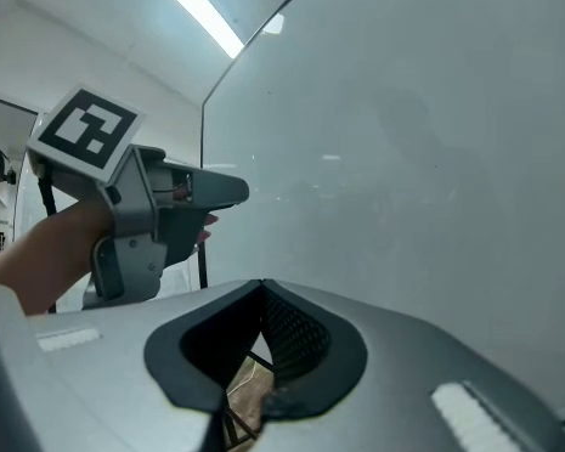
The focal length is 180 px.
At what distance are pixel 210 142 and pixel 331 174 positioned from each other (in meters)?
0.49

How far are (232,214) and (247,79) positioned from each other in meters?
0.38

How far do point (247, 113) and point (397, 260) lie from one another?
0.45 m

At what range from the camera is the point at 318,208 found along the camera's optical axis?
28.7 cm

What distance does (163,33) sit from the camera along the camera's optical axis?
1114 mm

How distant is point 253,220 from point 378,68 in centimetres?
36.3

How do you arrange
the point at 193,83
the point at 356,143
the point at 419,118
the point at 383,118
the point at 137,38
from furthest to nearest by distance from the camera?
the point at 193,83 → the point at 137,38 → the point at 356,143 → the point at 383,118 → the point at 419,118

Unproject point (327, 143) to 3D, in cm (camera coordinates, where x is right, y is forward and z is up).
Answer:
(7.2, 26.4, 12.5)

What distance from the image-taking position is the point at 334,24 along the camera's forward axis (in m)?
0.21

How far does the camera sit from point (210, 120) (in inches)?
22.42

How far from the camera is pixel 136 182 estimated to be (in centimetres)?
9.1

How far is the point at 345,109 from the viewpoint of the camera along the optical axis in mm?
234

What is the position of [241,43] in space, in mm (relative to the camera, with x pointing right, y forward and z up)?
(-334, 1111, 1613)

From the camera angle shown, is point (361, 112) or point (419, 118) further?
point (361, 112)

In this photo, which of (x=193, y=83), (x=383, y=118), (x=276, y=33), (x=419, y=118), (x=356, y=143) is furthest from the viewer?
(x=193, y=83)

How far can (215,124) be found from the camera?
538 mm

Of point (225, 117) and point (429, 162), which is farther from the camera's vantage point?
point (225, 117)

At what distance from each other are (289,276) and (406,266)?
0.19 m

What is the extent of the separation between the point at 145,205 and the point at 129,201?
0.01m

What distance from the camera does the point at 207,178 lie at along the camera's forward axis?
0.15 metres

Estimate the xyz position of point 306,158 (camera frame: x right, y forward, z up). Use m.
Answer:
(0.043, 0.293, 0.112)

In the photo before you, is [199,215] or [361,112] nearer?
[199,215]

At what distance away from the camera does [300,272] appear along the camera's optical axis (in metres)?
0.32
